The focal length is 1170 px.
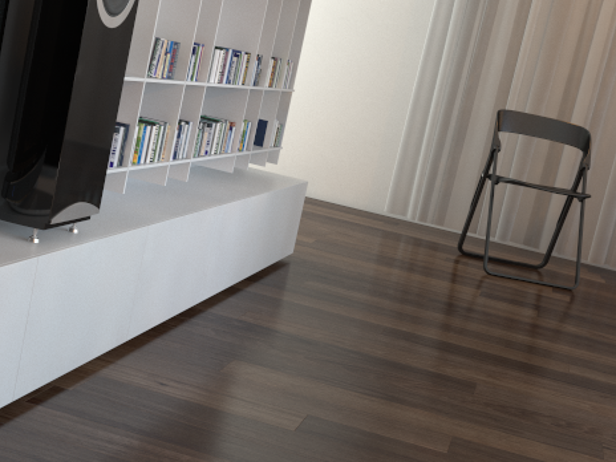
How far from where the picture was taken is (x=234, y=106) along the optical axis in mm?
4082

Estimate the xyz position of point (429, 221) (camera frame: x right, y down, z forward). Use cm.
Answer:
(68, -6, 659)

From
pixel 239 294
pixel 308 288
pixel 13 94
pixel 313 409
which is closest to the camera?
pixel 13 94

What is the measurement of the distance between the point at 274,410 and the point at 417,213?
3933 millimetres

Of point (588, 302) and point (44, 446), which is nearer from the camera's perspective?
point (44, 446)

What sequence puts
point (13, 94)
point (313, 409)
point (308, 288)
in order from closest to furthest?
point (13, 94) → point (313, 409) → point (308, 288)

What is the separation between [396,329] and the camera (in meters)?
3.93

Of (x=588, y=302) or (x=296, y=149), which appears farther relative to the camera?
(x=296, y=149)

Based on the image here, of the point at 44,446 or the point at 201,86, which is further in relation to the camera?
the point at 201,86

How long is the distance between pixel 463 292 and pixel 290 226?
82 centimetres

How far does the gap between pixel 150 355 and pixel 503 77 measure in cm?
392

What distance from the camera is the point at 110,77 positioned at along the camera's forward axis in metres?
2.54

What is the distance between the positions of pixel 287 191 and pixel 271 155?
0.35m

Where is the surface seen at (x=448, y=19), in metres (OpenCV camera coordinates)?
(0.77, -1.17, 6.51)

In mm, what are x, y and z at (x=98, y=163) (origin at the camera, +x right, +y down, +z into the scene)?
(-464, -149, 2596)

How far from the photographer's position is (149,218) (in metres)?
3.05

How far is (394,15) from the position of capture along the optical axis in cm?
687

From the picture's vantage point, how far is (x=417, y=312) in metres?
4.30

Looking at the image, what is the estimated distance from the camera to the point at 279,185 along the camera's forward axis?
4440mm

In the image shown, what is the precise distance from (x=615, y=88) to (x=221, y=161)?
303cm

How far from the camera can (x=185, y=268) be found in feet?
11.0

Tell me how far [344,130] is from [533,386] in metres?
3.64

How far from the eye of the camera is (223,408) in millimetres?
2692
